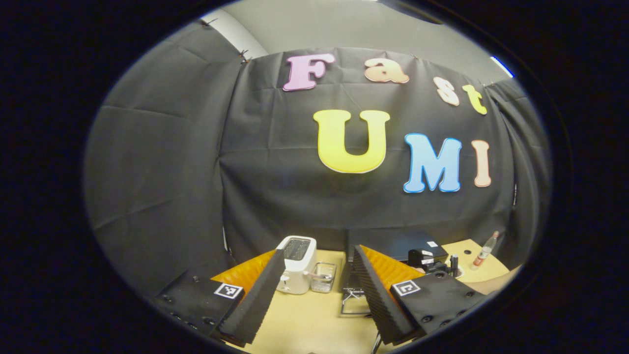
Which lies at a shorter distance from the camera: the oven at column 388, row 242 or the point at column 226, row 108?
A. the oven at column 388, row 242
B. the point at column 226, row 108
A.
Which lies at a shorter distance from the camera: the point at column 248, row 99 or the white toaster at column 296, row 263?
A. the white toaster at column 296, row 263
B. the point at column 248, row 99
A.
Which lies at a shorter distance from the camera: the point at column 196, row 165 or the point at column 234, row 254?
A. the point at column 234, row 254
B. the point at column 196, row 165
B.
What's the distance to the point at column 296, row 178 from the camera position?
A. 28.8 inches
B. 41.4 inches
A.
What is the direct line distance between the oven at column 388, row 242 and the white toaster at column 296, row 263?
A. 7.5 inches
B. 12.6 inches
B.
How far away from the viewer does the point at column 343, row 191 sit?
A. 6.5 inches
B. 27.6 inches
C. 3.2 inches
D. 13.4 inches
B.
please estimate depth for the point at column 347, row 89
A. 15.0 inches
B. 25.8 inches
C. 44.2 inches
B.
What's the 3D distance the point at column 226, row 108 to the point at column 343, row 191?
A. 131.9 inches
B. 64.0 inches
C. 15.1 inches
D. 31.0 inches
D.
